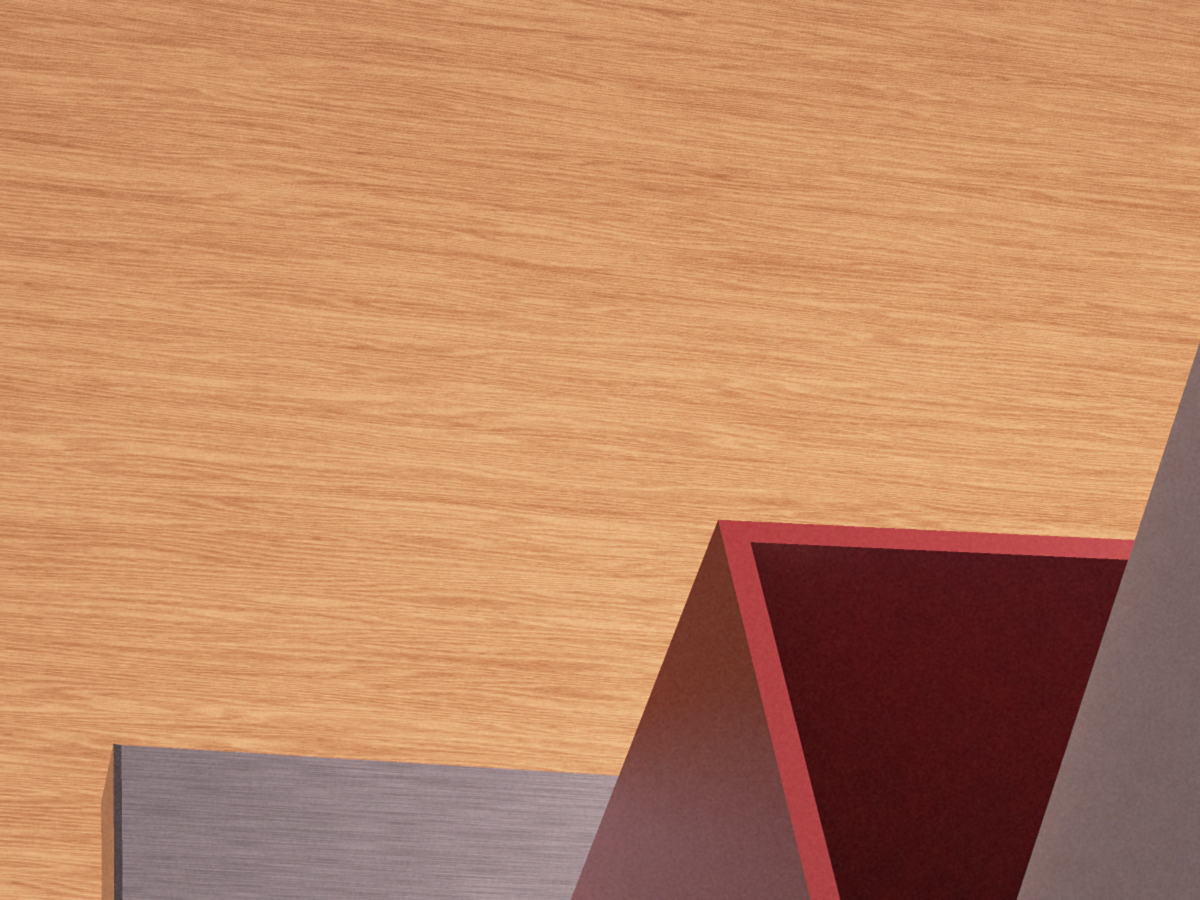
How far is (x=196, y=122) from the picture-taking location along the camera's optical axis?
248.6 cm

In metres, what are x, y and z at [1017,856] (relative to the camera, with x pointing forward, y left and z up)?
(0.838, -0.111, -0.108)

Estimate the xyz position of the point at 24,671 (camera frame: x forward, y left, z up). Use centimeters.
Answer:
(206.2, 37.6, -14.5)

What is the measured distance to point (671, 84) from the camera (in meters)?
2.667

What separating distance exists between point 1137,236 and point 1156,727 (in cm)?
246.7

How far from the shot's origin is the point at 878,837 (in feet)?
2.695

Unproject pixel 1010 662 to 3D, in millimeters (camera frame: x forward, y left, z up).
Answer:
(776, -101, -52)

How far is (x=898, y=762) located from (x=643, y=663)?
1.401m

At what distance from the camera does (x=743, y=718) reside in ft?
2.312

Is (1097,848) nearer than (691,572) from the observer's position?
Yes

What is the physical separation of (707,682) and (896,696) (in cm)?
6.8

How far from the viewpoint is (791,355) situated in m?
2.461

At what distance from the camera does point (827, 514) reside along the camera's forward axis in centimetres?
234.6

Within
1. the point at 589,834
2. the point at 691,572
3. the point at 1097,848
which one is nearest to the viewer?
the point at 1097,848

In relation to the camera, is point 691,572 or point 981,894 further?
point 691,572

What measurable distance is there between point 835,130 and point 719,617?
1.984 m

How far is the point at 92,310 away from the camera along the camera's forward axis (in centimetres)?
231.1

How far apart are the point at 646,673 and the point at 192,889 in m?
1.368

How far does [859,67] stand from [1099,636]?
6.605ft

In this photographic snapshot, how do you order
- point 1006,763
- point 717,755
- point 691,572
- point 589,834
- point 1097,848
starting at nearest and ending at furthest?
point 1097,848 < point 717,755 < point 1006,763 < point 589,834 < point 691,572

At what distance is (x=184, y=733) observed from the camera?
2057 millimetres

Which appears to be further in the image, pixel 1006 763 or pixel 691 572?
pixel 691 572

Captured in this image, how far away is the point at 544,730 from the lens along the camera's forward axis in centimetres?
213.3
